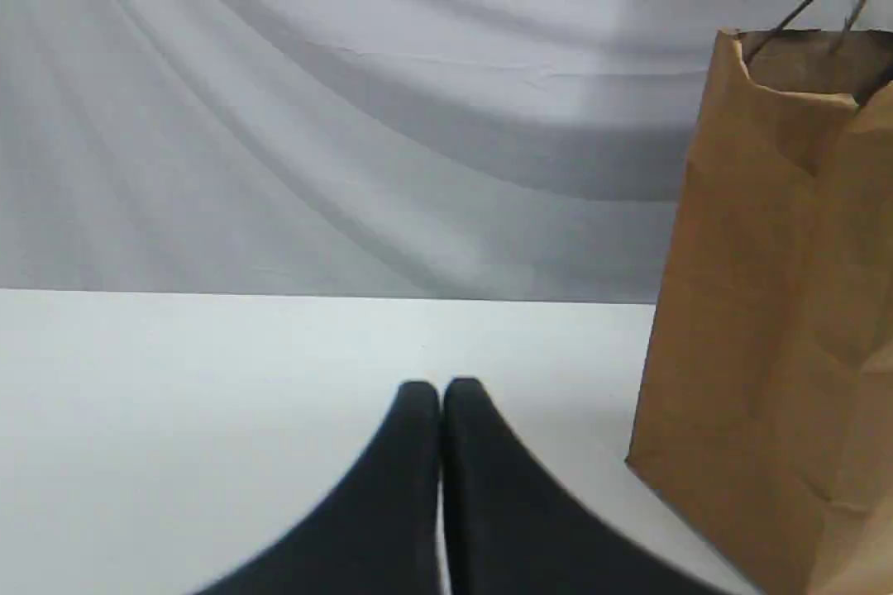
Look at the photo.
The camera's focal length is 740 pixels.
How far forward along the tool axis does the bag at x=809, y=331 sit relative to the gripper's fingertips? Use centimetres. About 18.8 cm.
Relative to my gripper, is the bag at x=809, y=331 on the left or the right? Easy: right.
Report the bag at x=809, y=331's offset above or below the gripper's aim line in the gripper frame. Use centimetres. It's 7.3 cm down in the gripper's frame.
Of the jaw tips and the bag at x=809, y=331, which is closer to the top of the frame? The bag at x=809, y=331 is closer to the top edge than the jaw tips.
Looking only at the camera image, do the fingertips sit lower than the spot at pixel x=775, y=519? No.
